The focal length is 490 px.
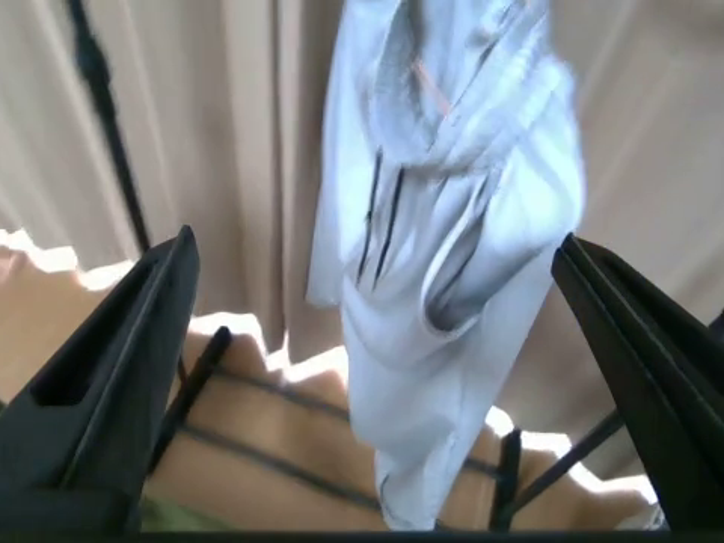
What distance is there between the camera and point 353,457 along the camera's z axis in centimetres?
105.8

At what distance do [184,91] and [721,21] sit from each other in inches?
25.71

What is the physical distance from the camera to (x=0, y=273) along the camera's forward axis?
1.232 metres

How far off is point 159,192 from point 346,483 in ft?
2.291

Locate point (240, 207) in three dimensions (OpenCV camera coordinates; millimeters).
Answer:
(-217, -114, 868)

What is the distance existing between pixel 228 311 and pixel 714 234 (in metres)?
0.961

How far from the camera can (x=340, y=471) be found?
3.408 feet

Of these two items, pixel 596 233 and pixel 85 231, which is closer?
pixel 596 233

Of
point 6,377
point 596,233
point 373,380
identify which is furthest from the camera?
point 6,377

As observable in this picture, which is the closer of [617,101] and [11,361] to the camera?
[617,101]

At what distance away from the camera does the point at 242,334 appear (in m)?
1.209

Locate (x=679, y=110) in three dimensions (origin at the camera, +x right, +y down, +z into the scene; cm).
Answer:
(38.5, -19.5, 60.7)

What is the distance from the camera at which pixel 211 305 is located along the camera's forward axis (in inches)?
46.60

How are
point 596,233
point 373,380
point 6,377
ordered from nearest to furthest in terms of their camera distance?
1. point 373,380
2. point 596,233
3. point 6,377

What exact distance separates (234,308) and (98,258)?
1.186ft

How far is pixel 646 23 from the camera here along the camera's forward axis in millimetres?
544

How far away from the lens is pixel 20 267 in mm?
1252

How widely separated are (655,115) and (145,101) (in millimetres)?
730

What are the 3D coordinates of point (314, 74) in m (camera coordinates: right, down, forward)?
(-0.060, -0.245, 0.610)

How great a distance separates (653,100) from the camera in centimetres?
60.5

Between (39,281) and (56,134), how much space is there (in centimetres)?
52.2

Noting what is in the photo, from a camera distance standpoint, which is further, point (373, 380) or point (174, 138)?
point (174, 138)

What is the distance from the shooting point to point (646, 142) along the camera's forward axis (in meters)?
0.649
